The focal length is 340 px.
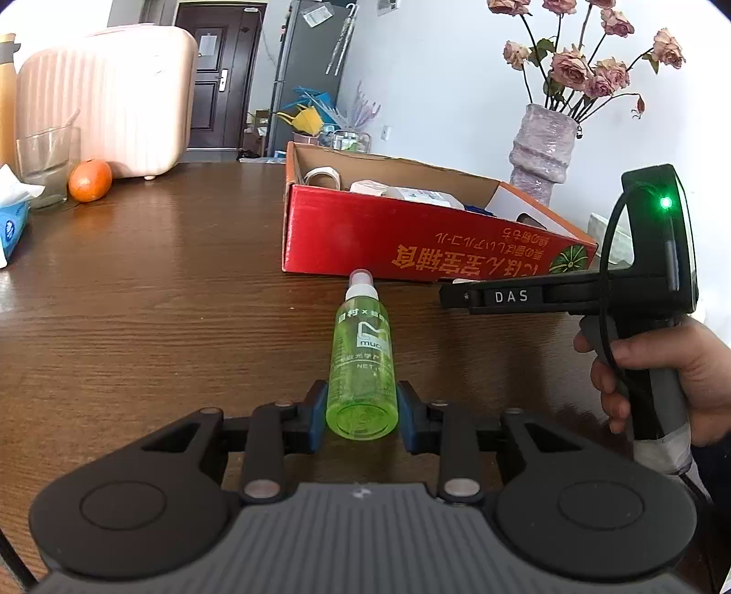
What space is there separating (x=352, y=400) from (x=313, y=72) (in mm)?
3045

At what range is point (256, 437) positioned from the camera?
7.9 cm

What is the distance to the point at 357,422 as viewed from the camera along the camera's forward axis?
13.3cm

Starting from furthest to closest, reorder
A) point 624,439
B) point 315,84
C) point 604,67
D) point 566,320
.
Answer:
point 315,84
point 604,67
point 566,320
point 624,439

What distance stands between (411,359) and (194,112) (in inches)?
184.40

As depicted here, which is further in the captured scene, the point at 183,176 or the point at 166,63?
the point at 183,176

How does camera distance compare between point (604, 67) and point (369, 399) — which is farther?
point (604, 67)

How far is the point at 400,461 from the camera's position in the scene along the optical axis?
147 millimetres

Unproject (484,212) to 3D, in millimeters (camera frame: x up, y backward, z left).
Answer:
(139, -475, -179)

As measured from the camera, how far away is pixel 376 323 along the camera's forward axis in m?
0.171

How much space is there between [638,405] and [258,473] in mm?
206

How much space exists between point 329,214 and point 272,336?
3.67 inches

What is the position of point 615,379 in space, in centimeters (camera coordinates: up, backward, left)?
(-4.3, -15.7, -14.7)

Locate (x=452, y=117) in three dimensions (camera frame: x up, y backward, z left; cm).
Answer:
(77.3, -121.7, -36.5)

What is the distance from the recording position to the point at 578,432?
6.93 inches

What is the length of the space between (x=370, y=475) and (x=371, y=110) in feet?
7.381

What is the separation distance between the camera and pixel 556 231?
36.4 cm

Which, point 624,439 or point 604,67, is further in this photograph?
point 604,67

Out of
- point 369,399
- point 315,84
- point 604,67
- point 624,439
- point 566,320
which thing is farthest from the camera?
point 315,84

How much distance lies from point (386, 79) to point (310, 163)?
178.2 cm

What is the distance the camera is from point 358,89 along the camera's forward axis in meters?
2.140

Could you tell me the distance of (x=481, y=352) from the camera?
22.7 cm

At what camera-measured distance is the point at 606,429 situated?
0.180m
